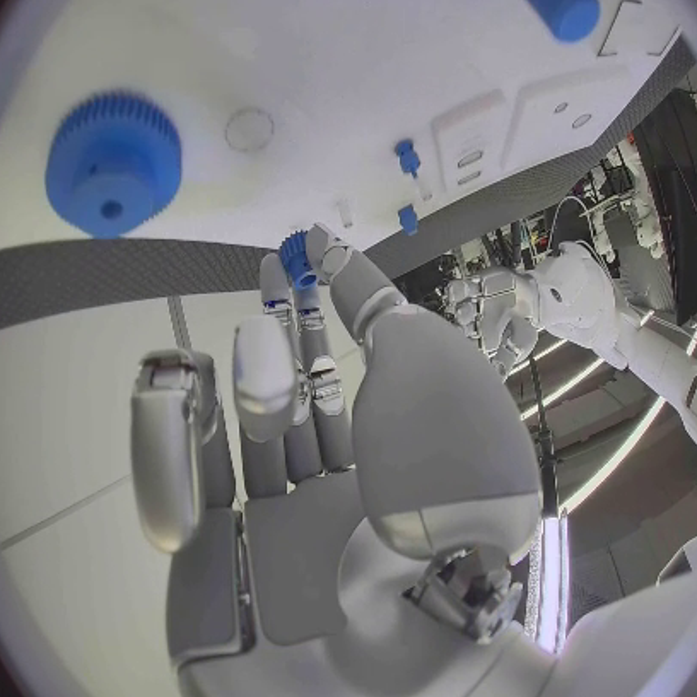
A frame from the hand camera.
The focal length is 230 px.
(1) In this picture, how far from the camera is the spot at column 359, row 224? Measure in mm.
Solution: 245 mm
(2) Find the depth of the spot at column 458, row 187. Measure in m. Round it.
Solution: 0.20 m
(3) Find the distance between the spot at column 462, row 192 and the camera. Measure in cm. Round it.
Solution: 24 cm
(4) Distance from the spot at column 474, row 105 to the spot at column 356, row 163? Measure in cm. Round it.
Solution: 9 cm
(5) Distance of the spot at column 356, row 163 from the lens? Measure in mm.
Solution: 141 mm
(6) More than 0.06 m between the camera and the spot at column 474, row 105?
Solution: Yes
